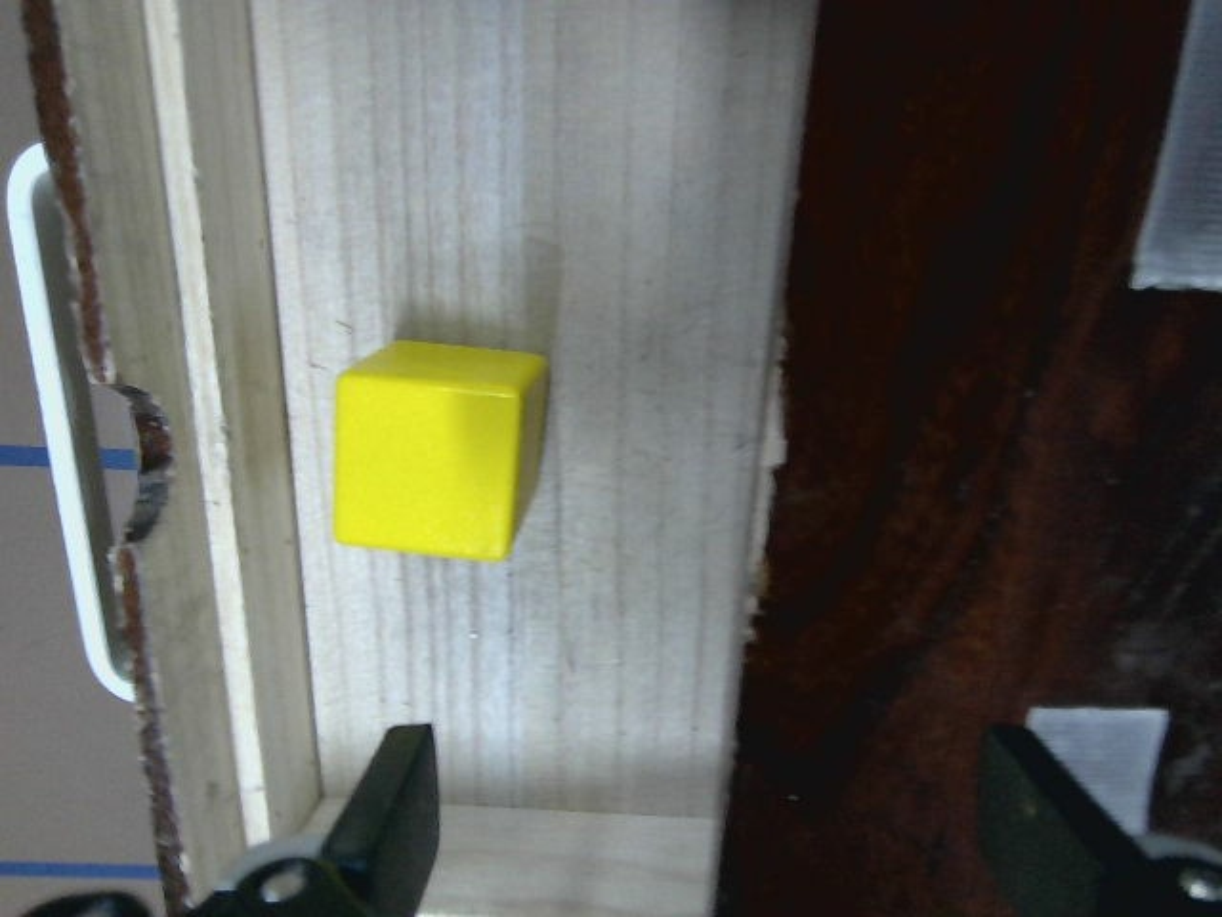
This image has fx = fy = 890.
Q1. Suppose the image is rotated so its right edge becomes the top edge. Would the white handle be below or above the yellow block @ (440, 421)?
1) below
2) above
A1. 1

Q2. In a mirrored copy of the camera image, which side of the white handle would the yellow block @ (440, 421) appear on: right or left?
1) right
2) left
A2. 2

Q3. Treating the picture as a map oriented with south at the top, which is further south: the yellow block @ (440, 421) or the white handle?
1) the yellow block
2) the white handle
A3. 2

